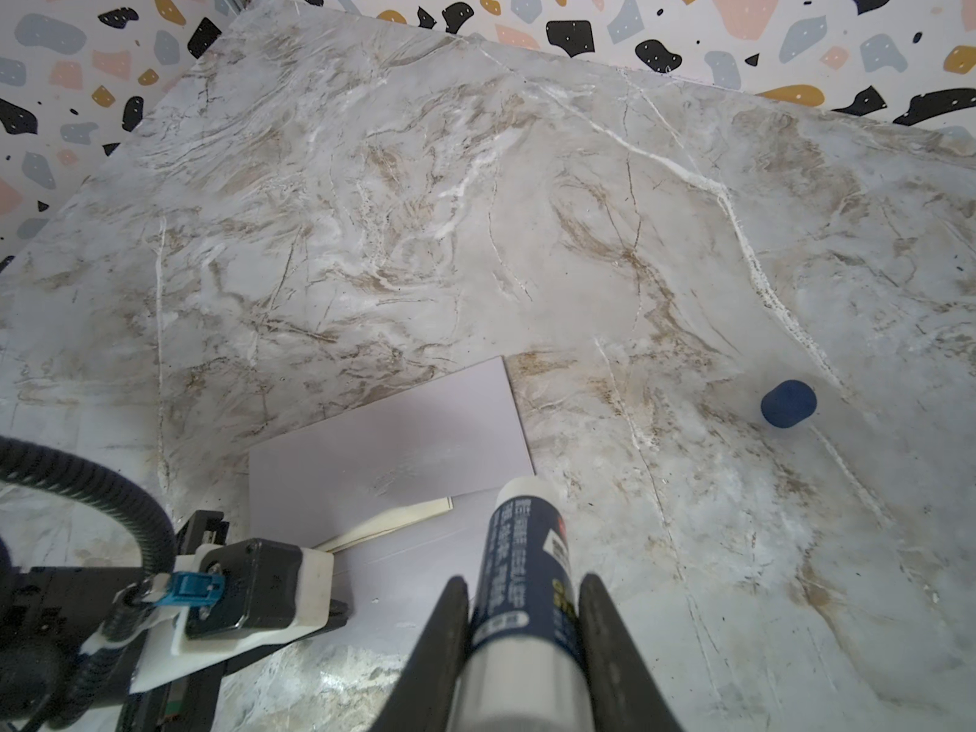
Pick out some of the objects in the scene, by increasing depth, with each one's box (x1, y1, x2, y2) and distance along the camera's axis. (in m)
- blue cylinder: [761, 380, 817, 428], 0.267 m
- light purple square board: [249, 357, 533, 653], 0.318 m

